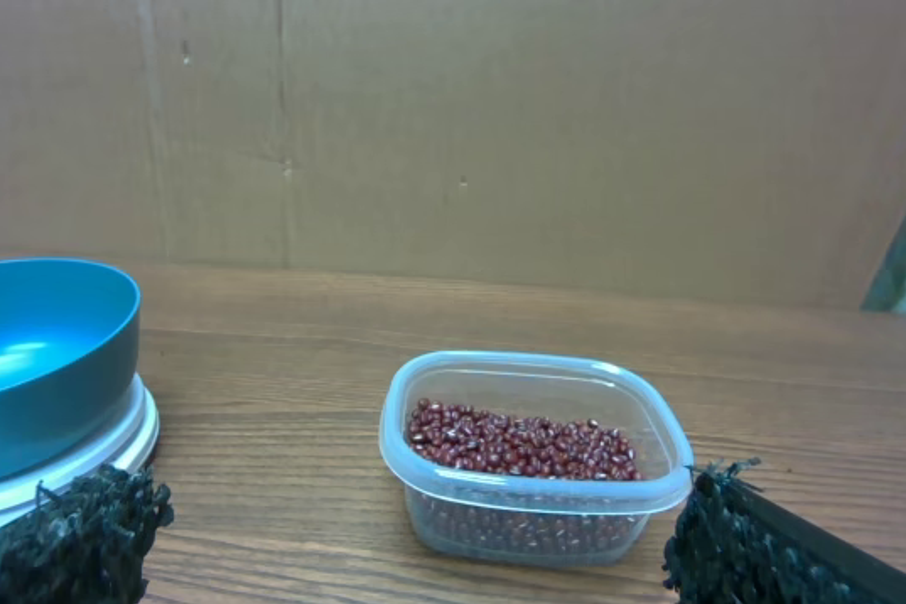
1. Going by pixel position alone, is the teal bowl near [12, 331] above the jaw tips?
yes
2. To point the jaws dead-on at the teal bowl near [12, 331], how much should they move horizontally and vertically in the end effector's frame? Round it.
28 cm to the left, 10 cm down
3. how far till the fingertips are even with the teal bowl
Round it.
25 cm
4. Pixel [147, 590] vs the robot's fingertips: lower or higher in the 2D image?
lower
